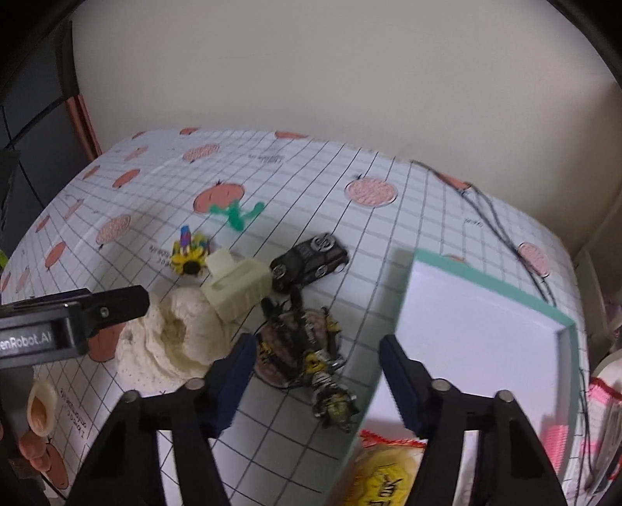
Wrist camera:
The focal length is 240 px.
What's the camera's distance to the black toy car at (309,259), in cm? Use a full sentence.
From the viewpoint of this photo, the black toy car at (309,259) is 19.0 centimetres away.
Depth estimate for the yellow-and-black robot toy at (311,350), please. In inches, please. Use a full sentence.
The distance from the camera to the yellow-and-black robot toy at (311,350) is 5.8 inches.
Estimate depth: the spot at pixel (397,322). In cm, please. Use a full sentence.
The spot at pixel (397,322) has a depth from the camera of 15.7 centimetres.
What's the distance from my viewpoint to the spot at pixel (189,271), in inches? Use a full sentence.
Seen from the camera, the spot at pixel (189,271) lies at a depth of 7.7 inches.
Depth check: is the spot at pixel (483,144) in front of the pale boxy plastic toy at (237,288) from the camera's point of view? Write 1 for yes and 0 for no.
0
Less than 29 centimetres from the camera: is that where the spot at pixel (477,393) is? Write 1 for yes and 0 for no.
1
